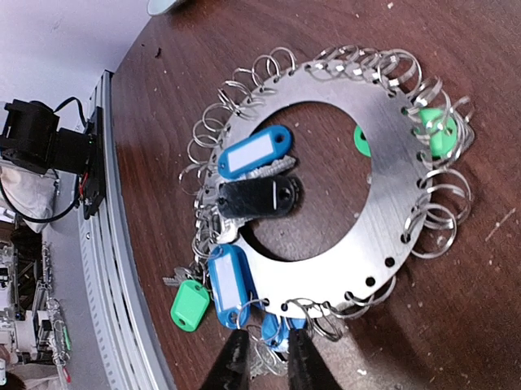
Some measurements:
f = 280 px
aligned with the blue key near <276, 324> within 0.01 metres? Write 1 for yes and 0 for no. 0
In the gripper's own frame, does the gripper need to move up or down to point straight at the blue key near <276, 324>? Move the gripper down.
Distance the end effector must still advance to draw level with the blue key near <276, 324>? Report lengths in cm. Roughly 2.9 centimetres ahead of the tips.
